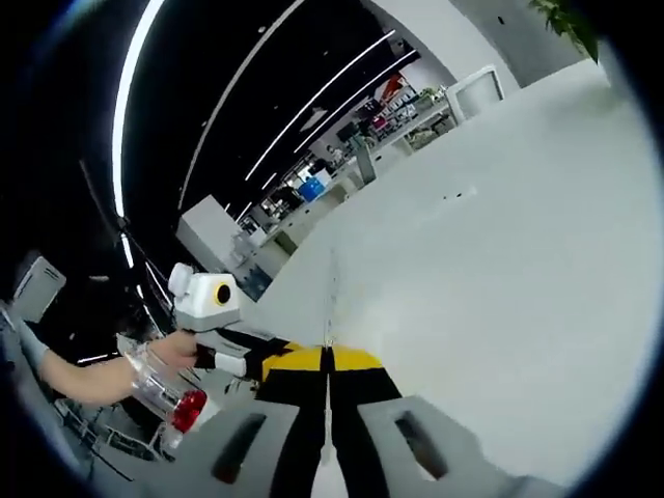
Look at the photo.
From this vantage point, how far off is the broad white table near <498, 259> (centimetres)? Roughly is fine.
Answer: 18
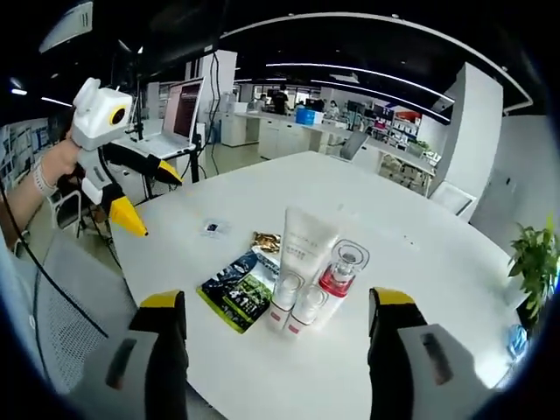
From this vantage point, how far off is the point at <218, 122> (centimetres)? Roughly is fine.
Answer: 347
